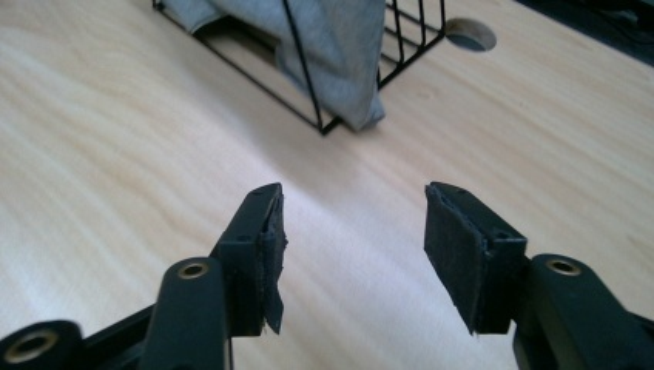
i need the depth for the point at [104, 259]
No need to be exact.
about 172 mm
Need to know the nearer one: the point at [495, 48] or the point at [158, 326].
the point at [158, 326]
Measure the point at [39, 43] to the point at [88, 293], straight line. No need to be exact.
about 205 mm
